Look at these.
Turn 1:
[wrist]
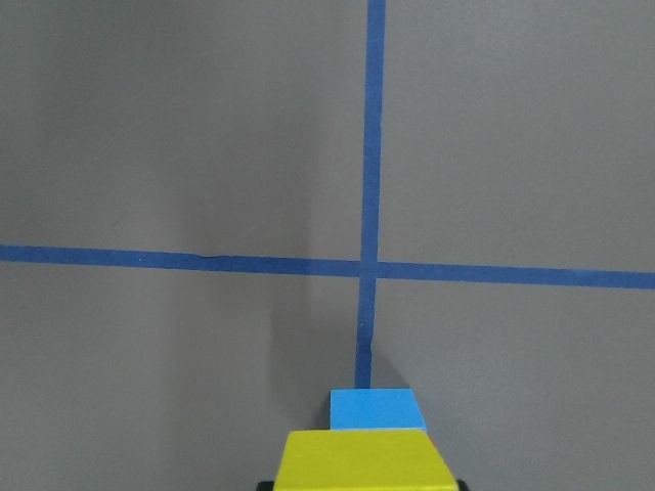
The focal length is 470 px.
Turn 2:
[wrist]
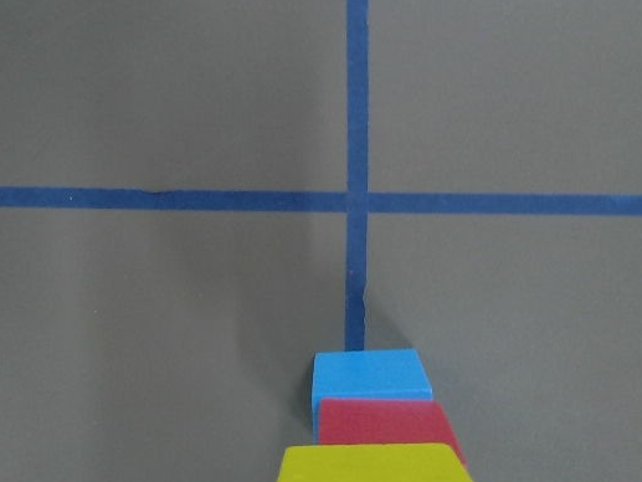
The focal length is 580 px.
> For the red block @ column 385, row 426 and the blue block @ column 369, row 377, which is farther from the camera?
The blue block.
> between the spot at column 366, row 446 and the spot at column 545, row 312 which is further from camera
The spot at column 545, row 312.
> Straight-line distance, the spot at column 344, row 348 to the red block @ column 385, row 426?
About 0.072 metres.
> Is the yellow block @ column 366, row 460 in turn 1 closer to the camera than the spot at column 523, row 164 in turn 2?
Yep.
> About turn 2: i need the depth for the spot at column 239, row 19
About 0.263 metres.
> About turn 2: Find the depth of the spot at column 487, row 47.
About 0.262 metres.
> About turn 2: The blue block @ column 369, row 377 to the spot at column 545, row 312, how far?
About 0.096 metres.
